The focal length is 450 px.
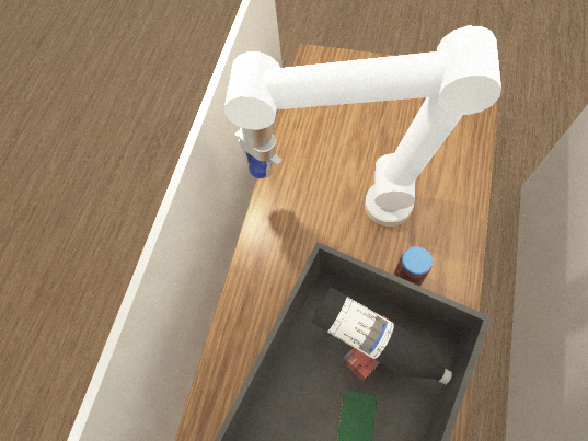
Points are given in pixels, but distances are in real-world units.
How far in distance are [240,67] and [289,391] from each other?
0.726m

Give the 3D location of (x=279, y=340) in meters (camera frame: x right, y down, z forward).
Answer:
(-0.033, 0.277, 1.034)

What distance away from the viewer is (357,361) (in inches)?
39.51

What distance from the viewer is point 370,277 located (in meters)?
1.039

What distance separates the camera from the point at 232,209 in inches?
55.02

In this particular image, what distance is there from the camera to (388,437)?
100.7 centimetres

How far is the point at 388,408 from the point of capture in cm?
103.2

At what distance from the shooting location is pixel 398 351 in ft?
3.058

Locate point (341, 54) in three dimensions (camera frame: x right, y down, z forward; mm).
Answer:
(153, -542, 1504)

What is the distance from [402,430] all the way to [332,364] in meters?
0.209

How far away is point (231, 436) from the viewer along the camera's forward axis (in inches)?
37.52

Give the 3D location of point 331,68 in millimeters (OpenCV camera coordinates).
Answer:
(66, -269, 813)

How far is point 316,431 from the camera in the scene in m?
1.020

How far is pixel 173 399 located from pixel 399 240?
73.9cm

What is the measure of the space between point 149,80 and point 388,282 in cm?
188.6

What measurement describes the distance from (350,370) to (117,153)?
1.644m

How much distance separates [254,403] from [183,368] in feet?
0.891

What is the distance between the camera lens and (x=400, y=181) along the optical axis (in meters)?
1.063
